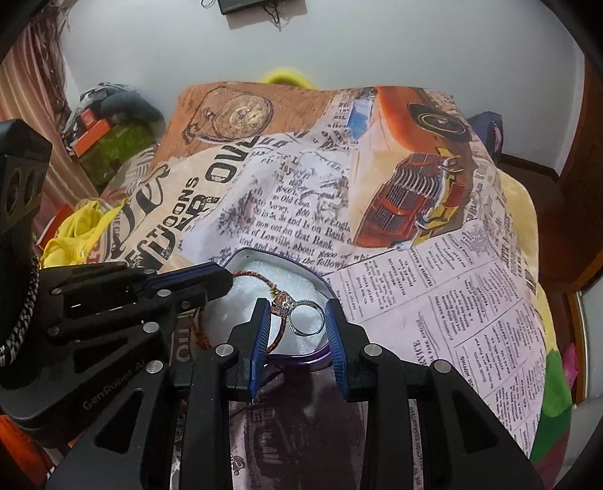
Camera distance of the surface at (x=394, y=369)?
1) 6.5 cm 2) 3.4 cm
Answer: 1
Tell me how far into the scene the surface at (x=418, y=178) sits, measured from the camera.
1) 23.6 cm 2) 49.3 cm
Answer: 1
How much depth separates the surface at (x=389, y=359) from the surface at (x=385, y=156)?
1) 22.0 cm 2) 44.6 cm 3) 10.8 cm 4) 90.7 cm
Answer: 1
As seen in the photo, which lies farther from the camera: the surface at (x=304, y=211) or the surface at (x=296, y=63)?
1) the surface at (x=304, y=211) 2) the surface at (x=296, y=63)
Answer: 2
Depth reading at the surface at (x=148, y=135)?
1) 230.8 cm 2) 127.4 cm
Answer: 2
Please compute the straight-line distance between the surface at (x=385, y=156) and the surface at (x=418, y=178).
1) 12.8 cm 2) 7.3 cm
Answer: 2
